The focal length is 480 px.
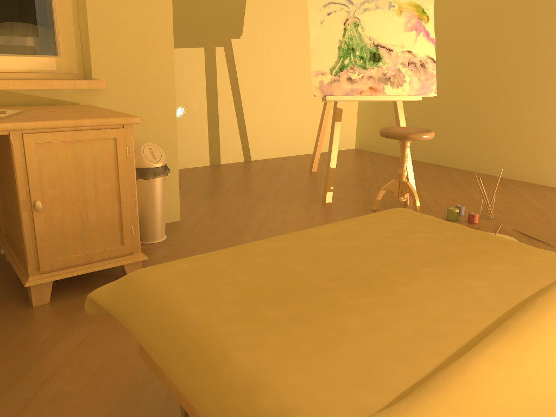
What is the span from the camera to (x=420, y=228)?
1.58m

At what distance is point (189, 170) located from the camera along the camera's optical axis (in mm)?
4383

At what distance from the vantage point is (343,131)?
5.62 metres

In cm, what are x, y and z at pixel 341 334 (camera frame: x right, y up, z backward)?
(12, -25, -94)

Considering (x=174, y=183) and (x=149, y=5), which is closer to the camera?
(x=149, y=5)

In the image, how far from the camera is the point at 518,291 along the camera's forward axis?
3.76ft

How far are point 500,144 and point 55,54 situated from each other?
3.69 meters

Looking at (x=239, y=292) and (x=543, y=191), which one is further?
(x=543, y=191)

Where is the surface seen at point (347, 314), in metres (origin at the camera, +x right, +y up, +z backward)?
(0.15, -0.22, -1.02)

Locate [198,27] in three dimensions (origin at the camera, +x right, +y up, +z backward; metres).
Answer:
(-0.70, 1.59, -4.23)

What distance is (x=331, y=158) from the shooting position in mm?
3424

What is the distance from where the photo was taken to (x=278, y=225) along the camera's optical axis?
2924mm

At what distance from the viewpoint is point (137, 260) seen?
209 cm

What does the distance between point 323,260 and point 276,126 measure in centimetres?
384

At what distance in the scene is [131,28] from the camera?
2526 mm

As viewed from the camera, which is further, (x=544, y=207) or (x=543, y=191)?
(x=543, y=191)

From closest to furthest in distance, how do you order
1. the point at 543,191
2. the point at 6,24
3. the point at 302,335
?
1. the point at 302,335
2. the point at 6,24
3. the point at 543,191

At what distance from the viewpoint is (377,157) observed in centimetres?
524

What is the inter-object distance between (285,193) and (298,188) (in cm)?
20

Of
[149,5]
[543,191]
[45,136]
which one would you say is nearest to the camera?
[45,136]

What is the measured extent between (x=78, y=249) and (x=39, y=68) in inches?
42.1

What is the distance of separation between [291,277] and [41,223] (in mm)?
1131

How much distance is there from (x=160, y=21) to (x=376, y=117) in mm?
3348
